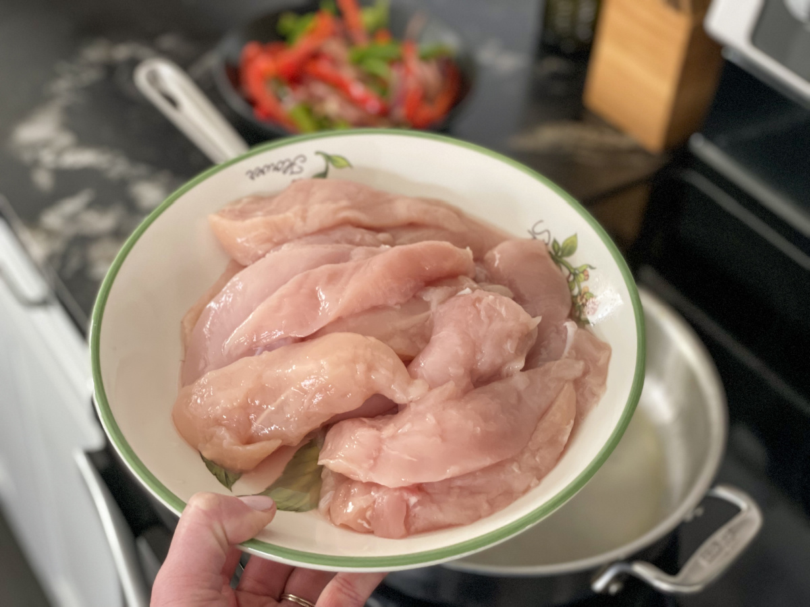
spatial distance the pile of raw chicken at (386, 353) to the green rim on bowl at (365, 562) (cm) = 8.9
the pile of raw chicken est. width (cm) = 17.5
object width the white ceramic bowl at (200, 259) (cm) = 24.4
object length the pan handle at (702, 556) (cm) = 8.9
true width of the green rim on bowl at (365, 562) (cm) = 21.4
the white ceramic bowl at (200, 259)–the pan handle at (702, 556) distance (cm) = 28.5
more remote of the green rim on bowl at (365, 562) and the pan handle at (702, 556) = pan handle
